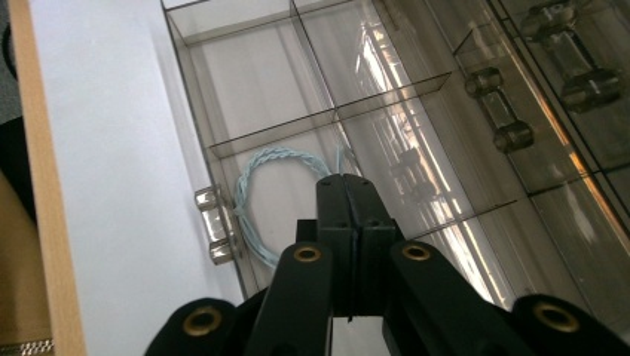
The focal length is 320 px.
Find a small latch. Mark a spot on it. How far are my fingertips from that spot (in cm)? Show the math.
Where the fingertips would meet: pixel (339, 202), depth: about 11.2 cm
Small latch: pixel (211, 205), depth: about 14.6 cm
Forward = object depth - fingertip depth = 14.6 - 11.2 = 3.4 cm
Right of the fingertips: about -5.5 cm
Down from the fingertips: about 0.4 cm
Total distance = sqrt(forward^2 + right^2 + down^2) = sqrt(3.4^2 + (-5.5)^2 + 0.4^2) = 6.5 cm
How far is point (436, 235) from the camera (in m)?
0.167
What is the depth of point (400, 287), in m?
0.065
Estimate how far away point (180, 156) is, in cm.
16.9
